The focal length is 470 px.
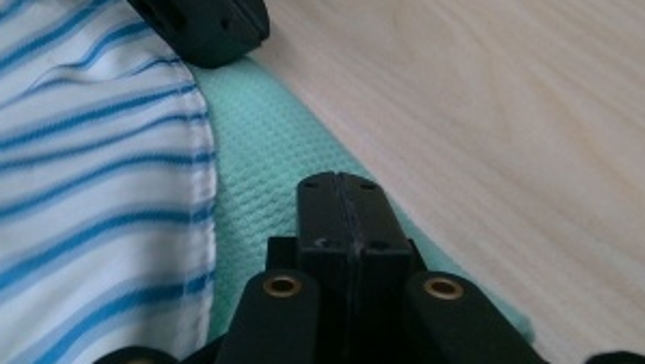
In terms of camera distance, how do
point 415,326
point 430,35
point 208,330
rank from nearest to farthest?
point 415,326, point 208,330, point 430,35

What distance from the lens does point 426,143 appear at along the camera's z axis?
13.6 centimetres

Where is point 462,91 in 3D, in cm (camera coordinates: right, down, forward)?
(4.2, -2.8, 14.5)

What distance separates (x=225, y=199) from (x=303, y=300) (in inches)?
1.50

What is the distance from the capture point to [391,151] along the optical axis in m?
0.135

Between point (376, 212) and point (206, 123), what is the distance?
50 millimetres

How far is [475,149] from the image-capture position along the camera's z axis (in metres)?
0.135

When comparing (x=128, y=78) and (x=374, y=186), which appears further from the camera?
(x=128, y=78)

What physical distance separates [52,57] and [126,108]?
0.163 feet

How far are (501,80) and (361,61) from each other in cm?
4.3

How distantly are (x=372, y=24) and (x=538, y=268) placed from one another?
3.62 inches

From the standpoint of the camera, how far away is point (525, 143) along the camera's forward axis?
0.447 feet

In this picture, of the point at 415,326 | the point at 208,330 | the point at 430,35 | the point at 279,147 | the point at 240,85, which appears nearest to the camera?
the point at 415,326

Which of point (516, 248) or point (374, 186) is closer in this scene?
point (374, 186)

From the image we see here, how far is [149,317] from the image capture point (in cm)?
8.1

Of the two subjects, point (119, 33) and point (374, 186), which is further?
point (119, 33)

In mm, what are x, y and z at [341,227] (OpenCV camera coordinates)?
(3, 7, 78)

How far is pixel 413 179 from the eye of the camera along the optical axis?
0.428 feet

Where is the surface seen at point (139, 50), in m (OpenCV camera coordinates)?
(-0.051, -0.037, 0.127)

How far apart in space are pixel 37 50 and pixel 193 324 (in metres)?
0.108

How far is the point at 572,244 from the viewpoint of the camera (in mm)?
122

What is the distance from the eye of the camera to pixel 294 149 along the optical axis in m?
0.106

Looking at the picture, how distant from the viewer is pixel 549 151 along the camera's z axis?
5.31 inches
